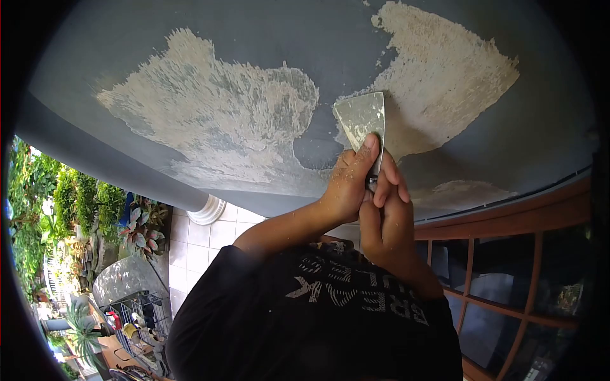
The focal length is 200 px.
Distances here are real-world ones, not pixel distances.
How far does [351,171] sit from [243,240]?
239 millimetres

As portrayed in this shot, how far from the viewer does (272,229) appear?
0.30 m

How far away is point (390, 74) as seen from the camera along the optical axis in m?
0.14

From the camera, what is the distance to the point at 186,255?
1.70 m

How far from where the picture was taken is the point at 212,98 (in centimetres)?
19.5

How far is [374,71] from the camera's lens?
14.6 centimetres

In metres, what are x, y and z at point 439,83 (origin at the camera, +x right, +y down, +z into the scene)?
(0.131, -0.112, 0.135)

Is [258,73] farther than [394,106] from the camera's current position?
No

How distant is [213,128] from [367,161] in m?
0.23

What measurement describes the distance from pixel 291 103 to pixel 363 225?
0.531 ft

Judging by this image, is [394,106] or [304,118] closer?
[394,106]

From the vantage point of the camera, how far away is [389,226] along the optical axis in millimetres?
194

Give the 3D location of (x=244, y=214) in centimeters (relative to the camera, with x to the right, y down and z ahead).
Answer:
(-62.7, 17.9, 187.0)

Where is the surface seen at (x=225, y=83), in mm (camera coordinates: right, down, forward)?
(-88, -122, 171)

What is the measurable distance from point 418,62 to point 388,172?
0.12 metres

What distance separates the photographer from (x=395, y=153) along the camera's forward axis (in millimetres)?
306

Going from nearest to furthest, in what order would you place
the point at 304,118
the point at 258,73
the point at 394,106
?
1. the point at 258,73
2. the point at 394,106
3. the point at 304,118

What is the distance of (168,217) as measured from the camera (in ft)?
5.62

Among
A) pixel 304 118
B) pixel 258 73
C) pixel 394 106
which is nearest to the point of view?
pixel 258 73

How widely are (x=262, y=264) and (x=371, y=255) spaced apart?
0.14 m

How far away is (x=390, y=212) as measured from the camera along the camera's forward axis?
0.20 m

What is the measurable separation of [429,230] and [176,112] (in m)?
1.21
